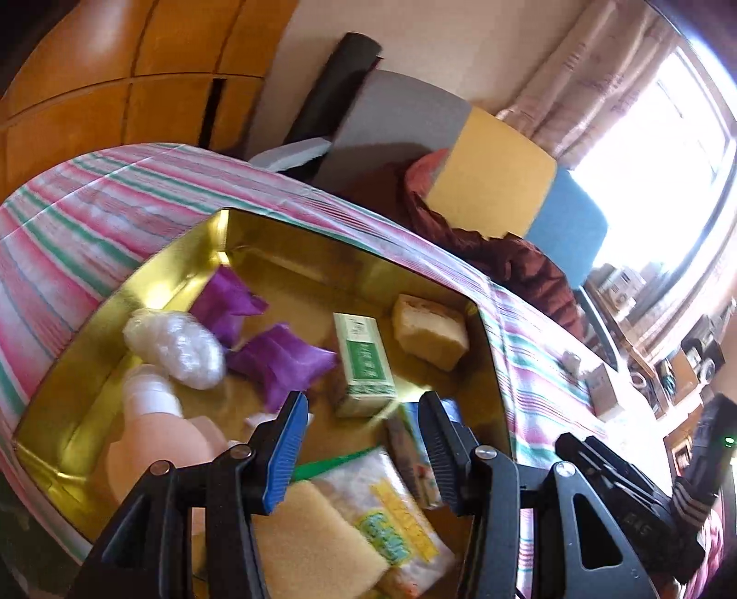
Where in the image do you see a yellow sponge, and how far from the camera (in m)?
(318,535), 0.100 m

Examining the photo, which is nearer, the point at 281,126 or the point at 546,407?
the point at 546,407

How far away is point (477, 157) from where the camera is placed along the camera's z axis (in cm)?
78.3

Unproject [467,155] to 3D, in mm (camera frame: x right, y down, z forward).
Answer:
(353, -555, 785)

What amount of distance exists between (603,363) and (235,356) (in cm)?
56.2

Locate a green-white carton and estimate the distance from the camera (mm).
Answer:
(364,364), 183 mm

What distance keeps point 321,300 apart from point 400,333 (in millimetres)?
81

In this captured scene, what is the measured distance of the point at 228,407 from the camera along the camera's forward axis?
0.165 meters

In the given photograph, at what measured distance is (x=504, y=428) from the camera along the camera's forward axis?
6.62 inches

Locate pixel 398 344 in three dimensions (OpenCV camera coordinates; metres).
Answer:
(0.034, 0.022, 0.263)

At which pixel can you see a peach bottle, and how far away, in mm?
[152,443], 99 mm

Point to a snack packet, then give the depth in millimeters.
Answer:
[392,512], 126 millimeters

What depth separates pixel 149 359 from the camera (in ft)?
0.436

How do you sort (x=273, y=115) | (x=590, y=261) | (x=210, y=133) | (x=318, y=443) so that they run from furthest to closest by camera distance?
(x=273, y=115) > (x=590, y=261) > (x=210, y=133) > (x=318, y=443)

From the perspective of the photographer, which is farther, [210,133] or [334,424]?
[210,133]

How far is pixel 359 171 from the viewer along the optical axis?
0.872 metres

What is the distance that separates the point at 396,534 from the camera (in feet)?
0.382

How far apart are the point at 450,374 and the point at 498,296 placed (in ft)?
0.843

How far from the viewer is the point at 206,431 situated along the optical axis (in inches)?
5.01

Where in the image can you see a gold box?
(152, 281)

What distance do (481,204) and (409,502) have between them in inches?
37.68

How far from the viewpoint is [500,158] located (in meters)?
0.769

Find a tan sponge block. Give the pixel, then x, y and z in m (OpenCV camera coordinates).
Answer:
[433,330], at (0.061, 0.008, 0.238)
